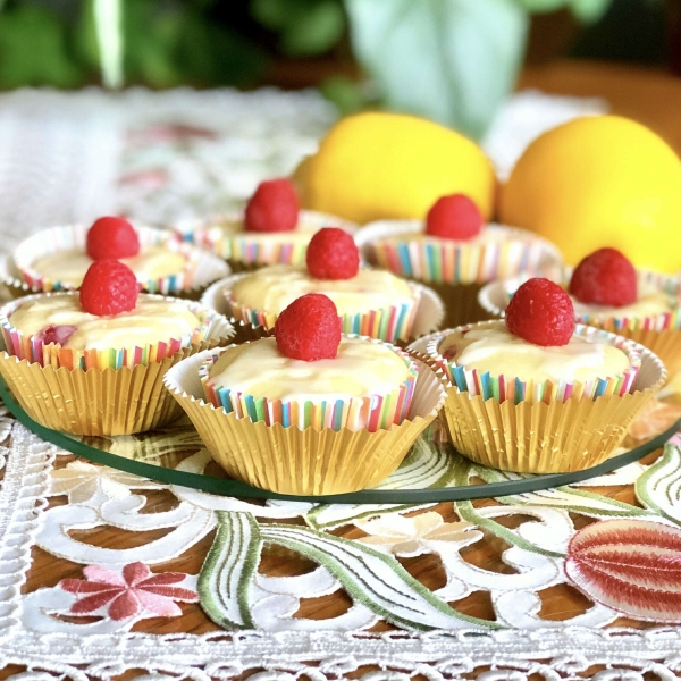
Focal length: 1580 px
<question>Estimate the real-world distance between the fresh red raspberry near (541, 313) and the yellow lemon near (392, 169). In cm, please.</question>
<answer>17.6 cm</answer>
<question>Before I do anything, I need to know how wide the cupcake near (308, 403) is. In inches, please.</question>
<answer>2.8 in</answer>
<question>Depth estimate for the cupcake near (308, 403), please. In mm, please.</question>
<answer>423 mm</answer>
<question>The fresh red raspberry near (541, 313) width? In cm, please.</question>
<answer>1.8 cm</answer>
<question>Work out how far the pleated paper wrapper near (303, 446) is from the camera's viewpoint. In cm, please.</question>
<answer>42.2 cm</answer>
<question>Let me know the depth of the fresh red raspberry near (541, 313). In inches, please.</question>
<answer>17.9 in</answer>
